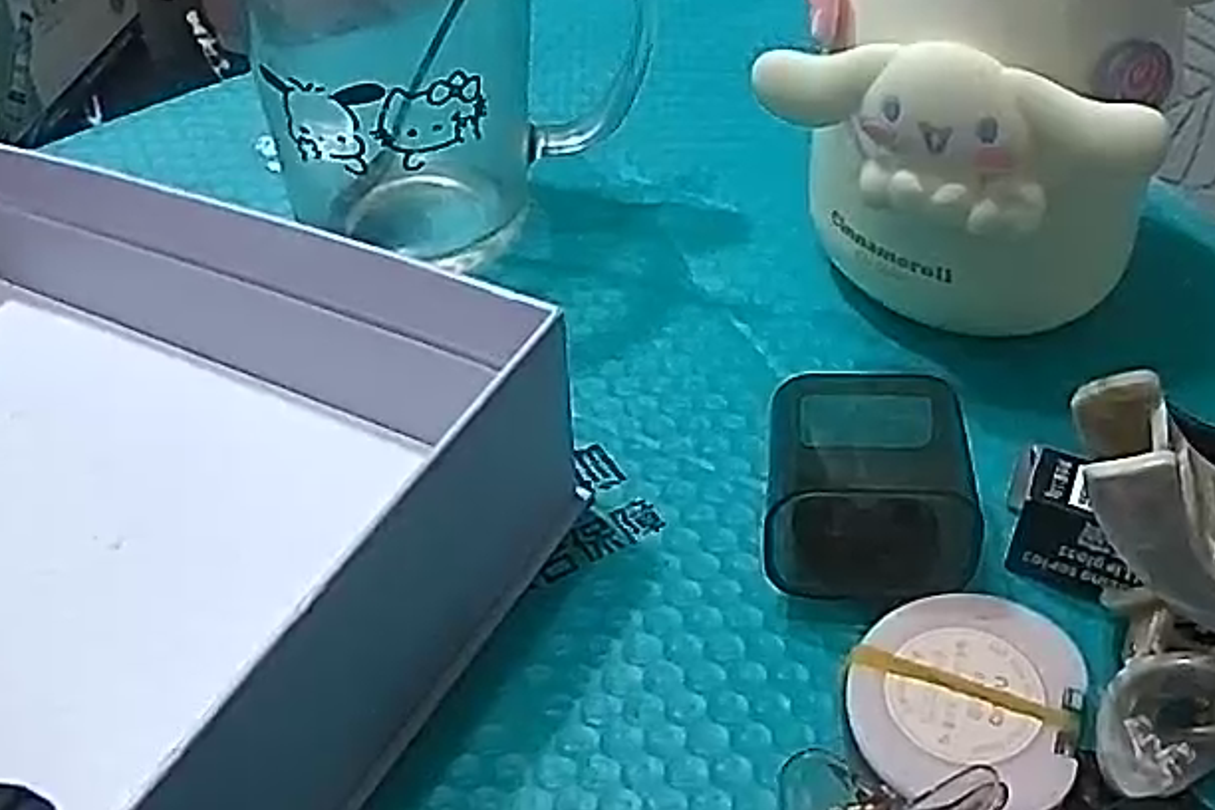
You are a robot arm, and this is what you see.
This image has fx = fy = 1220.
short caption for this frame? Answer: Cluttered teal tabletop with assorted items
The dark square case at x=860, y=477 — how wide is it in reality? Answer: Around 0.043 metres, I'd say.
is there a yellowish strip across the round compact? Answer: Yes, a yellowish strip runs across it.
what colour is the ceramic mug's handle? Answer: The mug is glass, with a clear handle
